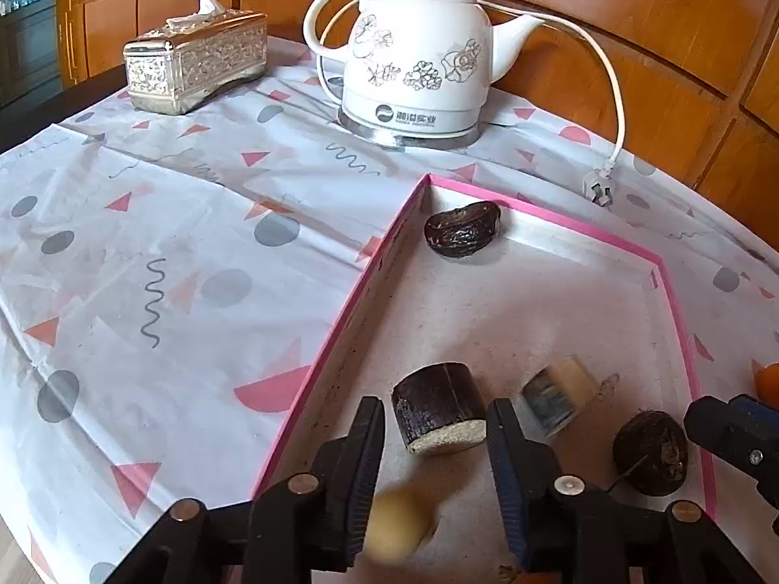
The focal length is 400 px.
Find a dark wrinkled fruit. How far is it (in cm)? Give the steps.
Pixel: (463, 229)
Edges: (427, 242), (500, 221)
Span in the image = √((500 − 427)² + (242 − 221)²) = 76 px
Actual span ≈ 4.7 cm
Distance from the camera = focal length × actual span ÷ span in the image = 400 × 4.7 ÷ 76 = 24.7 cm
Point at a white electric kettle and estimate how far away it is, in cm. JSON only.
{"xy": [417, 59], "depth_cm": 29.7}
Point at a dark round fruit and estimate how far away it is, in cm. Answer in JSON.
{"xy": [652, 452], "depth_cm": 15.5}
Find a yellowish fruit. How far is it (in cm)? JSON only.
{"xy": [398, 522], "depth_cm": 13.5}
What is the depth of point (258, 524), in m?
0.06
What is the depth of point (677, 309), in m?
0.23
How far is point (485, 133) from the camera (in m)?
0.42
